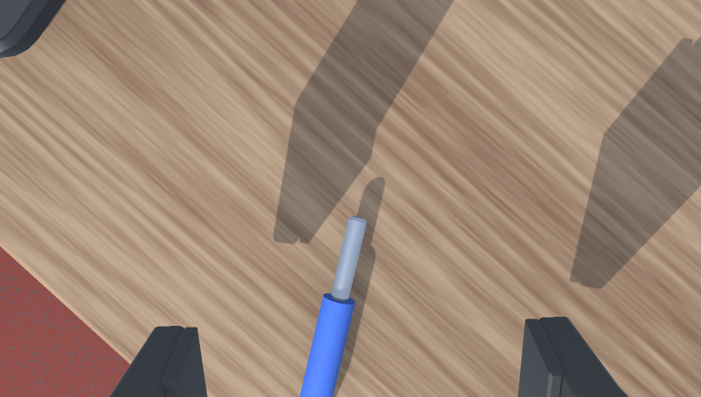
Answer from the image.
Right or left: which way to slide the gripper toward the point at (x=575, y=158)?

right

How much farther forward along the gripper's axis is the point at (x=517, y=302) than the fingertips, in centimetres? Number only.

1.8

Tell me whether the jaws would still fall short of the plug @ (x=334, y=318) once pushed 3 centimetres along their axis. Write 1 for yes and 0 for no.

0

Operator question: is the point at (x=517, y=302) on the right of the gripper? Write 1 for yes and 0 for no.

1

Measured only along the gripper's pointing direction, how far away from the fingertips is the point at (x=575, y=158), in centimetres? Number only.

2.7

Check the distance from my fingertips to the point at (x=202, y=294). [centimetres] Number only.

4.3

